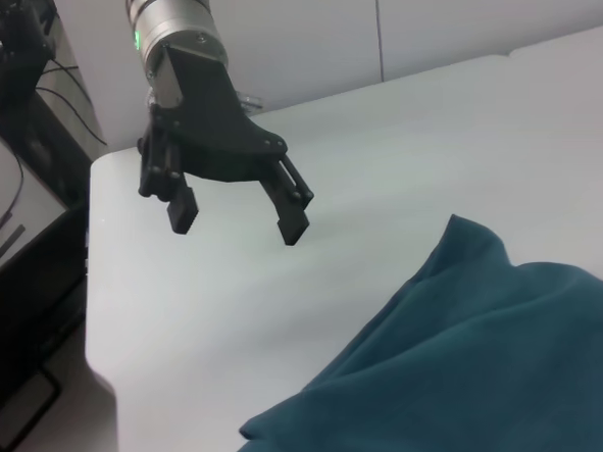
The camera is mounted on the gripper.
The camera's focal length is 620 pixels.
Taking depth into account, what's the distance between the spot at pixel (335, 303) and the spot at pixel (2, 77)? Use cm. No need to be exact. Answer: 127 cm
Say the depth of the spot at pixel (196, 181). Use cm. No need to be exact. Answer: 72 cm
For the spot at pixel (61, 345) and the spot at pixel (442, 397), whose distance to the camera is larger? Answer: the spot at pixel (61, 345)
Tell me if the spot at pixel (335, 303) is nearer to the camera than 20 cm. (Y/N) Answer: N
which one closer to camera, the spot at pixel (2, 77) or the spot at pixel (294, 11)? Answer: the spot at pixel (294, 11)
What depth would a depth sensor at the camera report for the spot at pixel (43, 242)? Use cm. No need to be exact. Answer: 69 cm
Now find how far the spot at pixel (196, 181) is from the spot at pixel (61, 345). Use cm. No need to be exact. Answer: 29 cm
distance the spot at pixel (43, 242) and the spot at pixel (294, 11)
Use cm. No need to be exact. Answer: 40 cm
